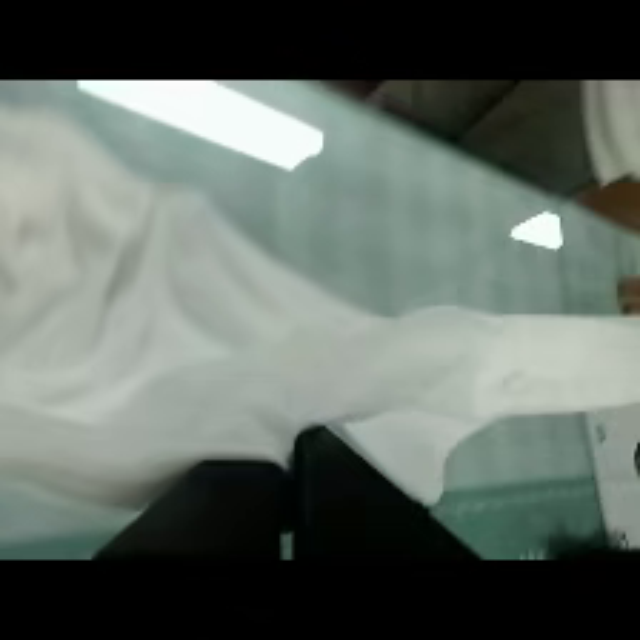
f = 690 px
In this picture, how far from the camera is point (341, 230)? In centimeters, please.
65.3 centimeters
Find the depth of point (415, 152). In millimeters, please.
757 millimeters
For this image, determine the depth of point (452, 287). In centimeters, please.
75.7 centimeters
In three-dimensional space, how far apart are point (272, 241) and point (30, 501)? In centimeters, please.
29.0 centimeters
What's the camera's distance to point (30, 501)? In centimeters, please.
42.2 centimeters
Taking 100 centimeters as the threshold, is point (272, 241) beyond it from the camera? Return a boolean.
false
